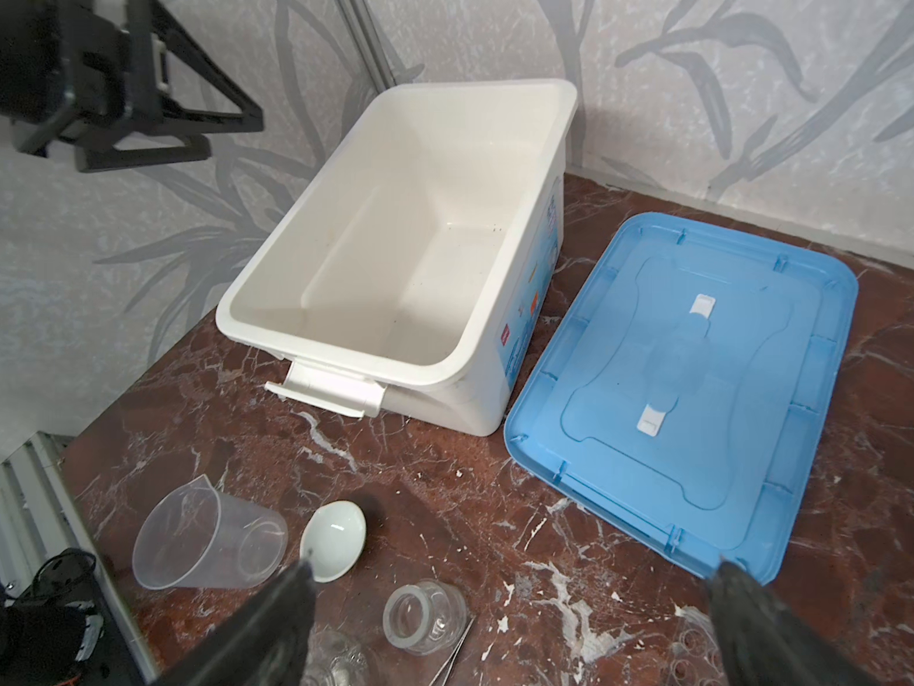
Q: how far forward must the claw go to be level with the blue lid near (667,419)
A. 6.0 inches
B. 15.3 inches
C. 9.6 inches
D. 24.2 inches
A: C.
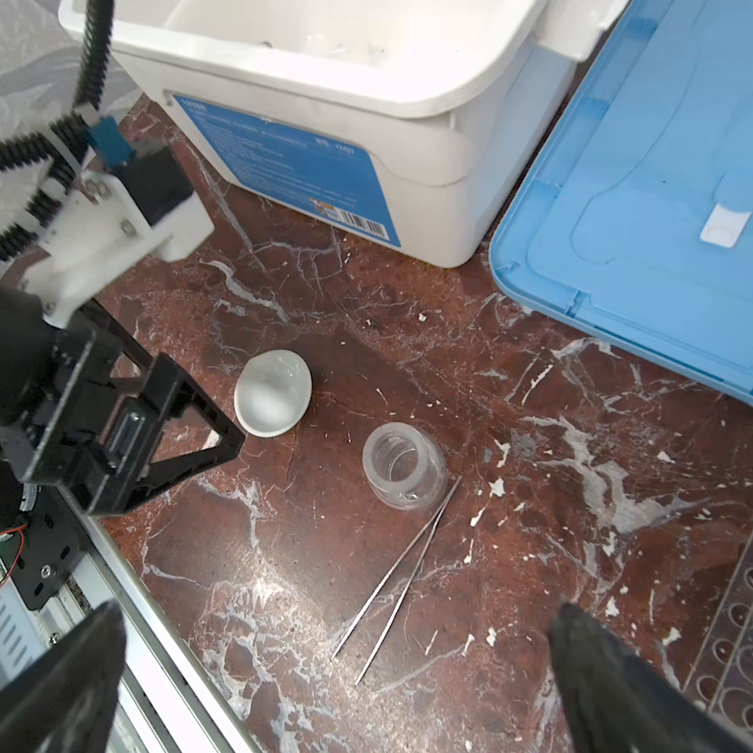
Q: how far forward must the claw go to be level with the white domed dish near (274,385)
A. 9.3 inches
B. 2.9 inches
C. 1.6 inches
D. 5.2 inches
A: A.
